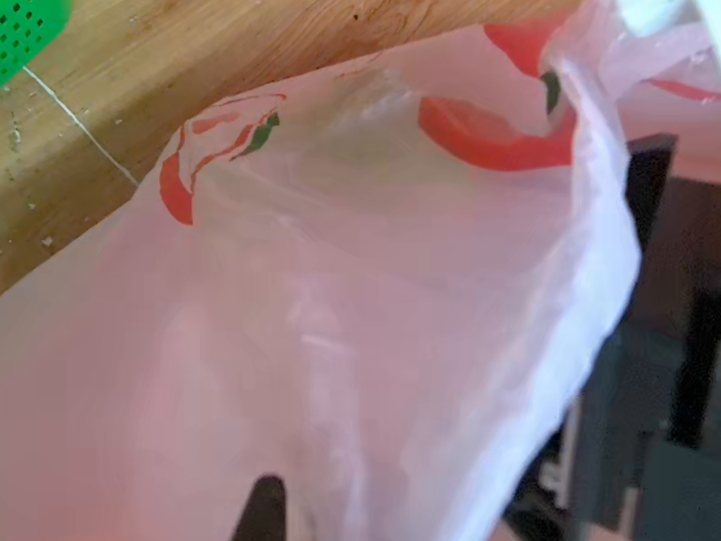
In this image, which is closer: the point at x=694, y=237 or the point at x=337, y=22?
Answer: The point at x=694, y=237
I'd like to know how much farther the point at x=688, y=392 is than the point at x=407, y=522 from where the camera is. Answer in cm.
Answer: 4.4 cm
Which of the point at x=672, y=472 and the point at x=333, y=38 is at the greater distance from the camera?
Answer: The point at x=333, y=38
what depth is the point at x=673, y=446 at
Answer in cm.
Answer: 12.2 cm
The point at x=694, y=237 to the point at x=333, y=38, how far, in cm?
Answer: 22.9 cm
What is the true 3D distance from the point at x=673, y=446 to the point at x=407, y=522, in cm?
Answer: 6.4 cm
